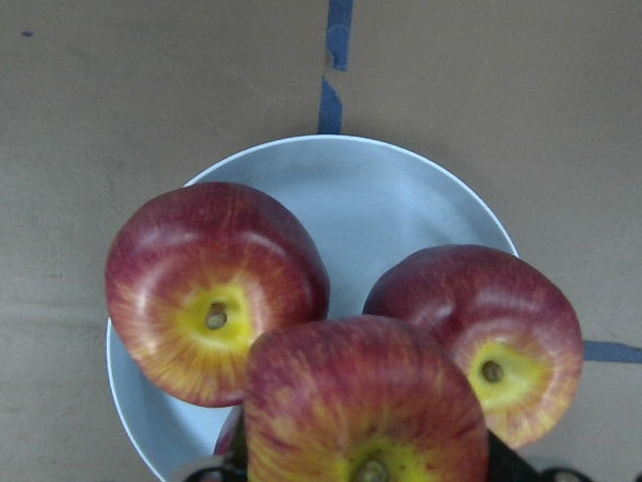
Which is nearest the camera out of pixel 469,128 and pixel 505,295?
pixel 505,295
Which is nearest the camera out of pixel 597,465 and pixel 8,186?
pixel 8,186
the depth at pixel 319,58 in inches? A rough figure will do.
8 inches
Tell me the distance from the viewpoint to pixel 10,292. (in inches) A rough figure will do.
9 inches
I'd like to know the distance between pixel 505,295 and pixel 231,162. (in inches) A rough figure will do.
4 inches
